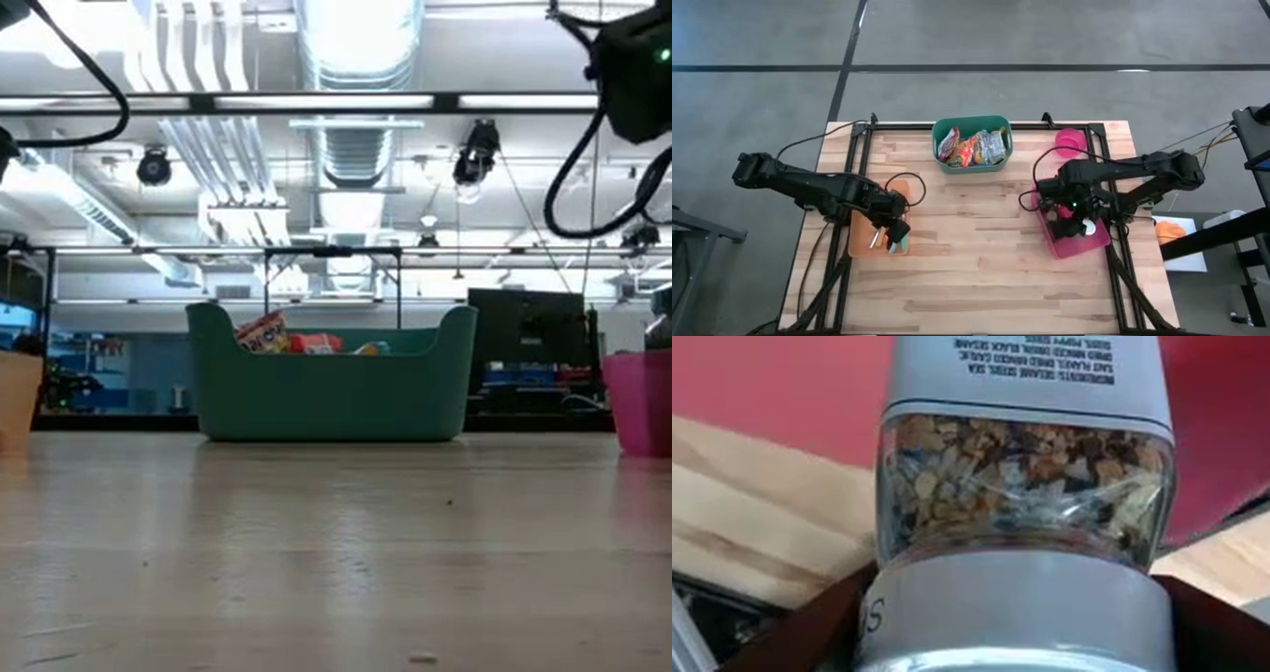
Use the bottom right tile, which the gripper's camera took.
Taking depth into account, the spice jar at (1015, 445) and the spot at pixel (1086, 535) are 0.015 metres apart.
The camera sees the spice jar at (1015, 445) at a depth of 0.092 metres.
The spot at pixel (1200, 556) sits 0.326 metres from the camera.
